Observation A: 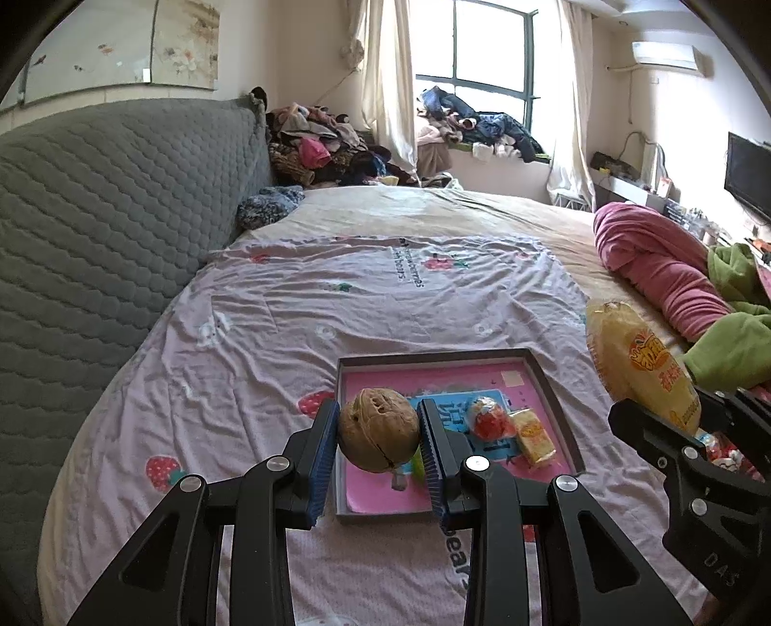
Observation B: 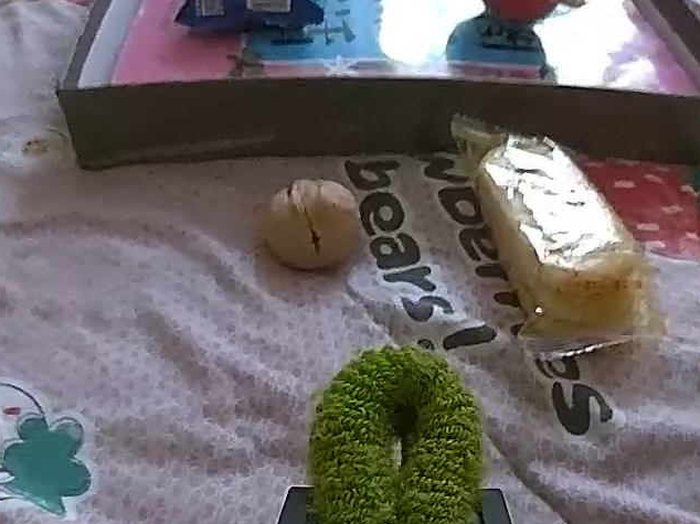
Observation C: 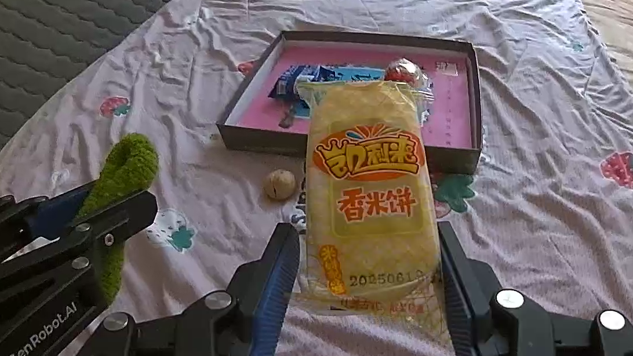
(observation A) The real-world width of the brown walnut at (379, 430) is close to 1.2 in.
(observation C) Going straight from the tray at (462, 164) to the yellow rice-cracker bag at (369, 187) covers 10.9 in.
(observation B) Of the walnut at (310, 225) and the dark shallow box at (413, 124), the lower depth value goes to the walnut.
